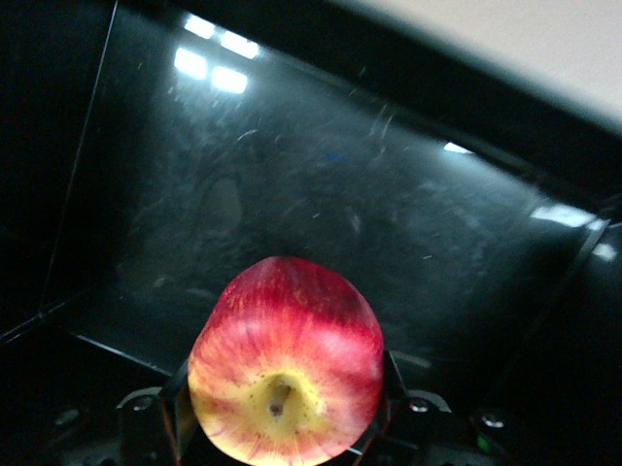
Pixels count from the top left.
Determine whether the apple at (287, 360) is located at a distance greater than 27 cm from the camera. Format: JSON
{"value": false}
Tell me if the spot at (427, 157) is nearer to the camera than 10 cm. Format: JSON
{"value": false}
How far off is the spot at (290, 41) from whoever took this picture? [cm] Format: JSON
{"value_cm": 18.2}
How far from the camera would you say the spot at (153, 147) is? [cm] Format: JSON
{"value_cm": 22.2}
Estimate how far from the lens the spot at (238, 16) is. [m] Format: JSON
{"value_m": 0.182}
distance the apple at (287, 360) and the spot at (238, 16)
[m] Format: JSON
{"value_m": 0.163}
